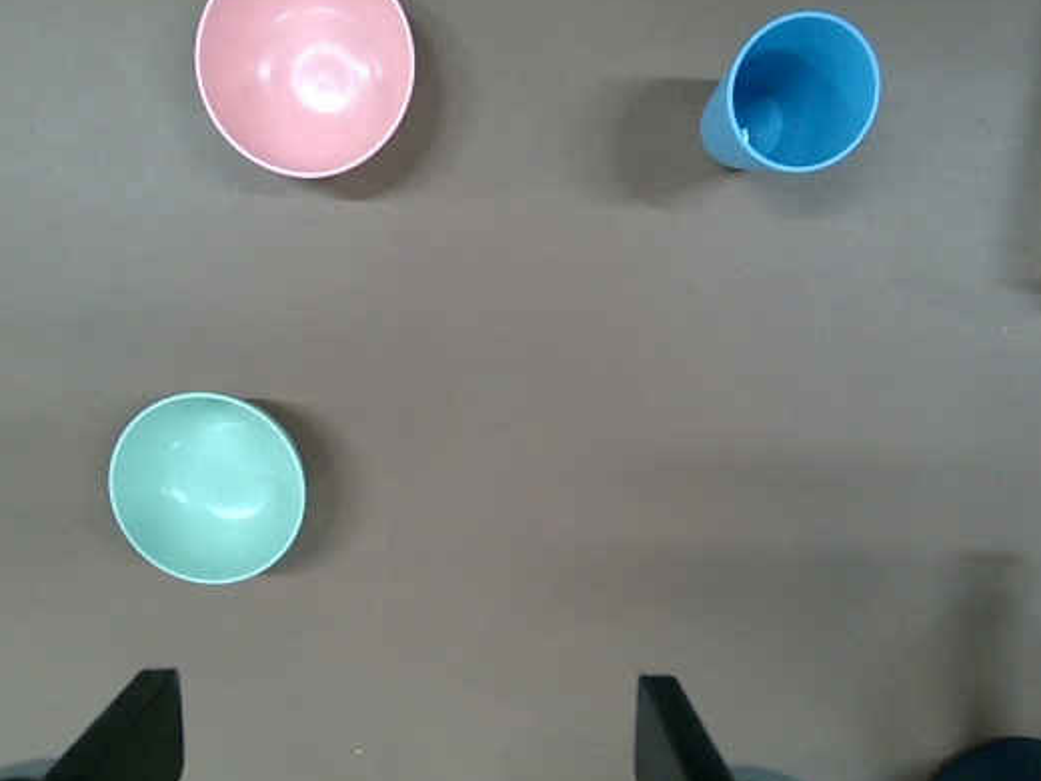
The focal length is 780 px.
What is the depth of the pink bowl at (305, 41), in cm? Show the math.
Real size ≈ 13.4 cm
Edge pixels: (197, 60), (413, 60)
Size in pixels = 413 - 197 = 216 px
Depth = focal length * real size / size in pixels = 780 * 13.4 / 216 = 48.4 cm
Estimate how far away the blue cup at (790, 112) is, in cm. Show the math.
Real size ≈ 9.3 cm
Edge pixels: (790, 15), (790, 171)
Size in pixels = 171 - 15 = 156 px
Depth = focal length * real size / size in pixels = 780 * 9.3 / 156 = 46.5 cm
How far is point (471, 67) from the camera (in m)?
0.519
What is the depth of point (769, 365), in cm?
55.0
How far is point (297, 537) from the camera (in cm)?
58.7
